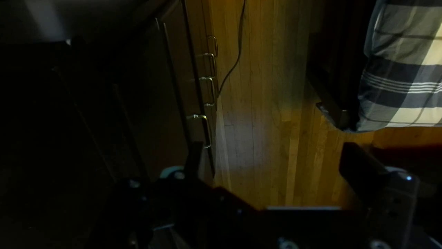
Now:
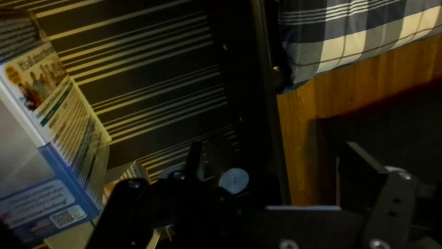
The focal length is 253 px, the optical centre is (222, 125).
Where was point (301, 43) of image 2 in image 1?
[376, 103]
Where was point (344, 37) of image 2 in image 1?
[422, 109]
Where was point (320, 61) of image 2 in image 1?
[390, 121]
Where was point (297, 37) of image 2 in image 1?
[374, 97]
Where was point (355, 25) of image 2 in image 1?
[437, 101]
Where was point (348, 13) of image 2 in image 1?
[433, 90]
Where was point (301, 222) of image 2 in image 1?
on the gripper
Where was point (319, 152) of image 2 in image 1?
hidden
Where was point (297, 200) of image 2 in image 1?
hidden
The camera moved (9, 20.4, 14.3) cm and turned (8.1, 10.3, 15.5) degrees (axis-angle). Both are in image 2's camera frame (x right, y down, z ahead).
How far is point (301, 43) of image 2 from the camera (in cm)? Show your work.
Same point in image 1: (376, 103)
Lens distortion: small
Without the rotation = (376, 103) rotated by (-8.1, -10.3, -15.5) degrees = (313, 108)
Parallax in y = 108 - 43 = 65 px
Pixels from centre = 108 - 125 = -17 px
Depth = (focal length · move down - pixels from centre · move ahead) / parallax = (253 · 20.4 - (-17) · 14.3) / 65 = (5161.2 - (-243.1)) / 65 = 5404.3 / 65 = 83.1 cm
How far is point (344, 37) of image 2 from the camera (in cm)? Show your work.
Same point in image 1: (422, 109)
Lens distortion: small
Without the rotation = (422, 109) rotated by (-8.1, -10.3, -15.5) degrees = (350, 103)
Parallax in y = 103 - 37 = 66 px
Pixels from centre = 103 - 125 = -22 px
Depth = (focal length · move down - pixels from centre · move ahead) / parallax = (253 · 20.4 - (-22) · 14.3) / 66 = (5161.2 - (-314.6)) / 66 = 5475.8 / 66 = 83.0 cm
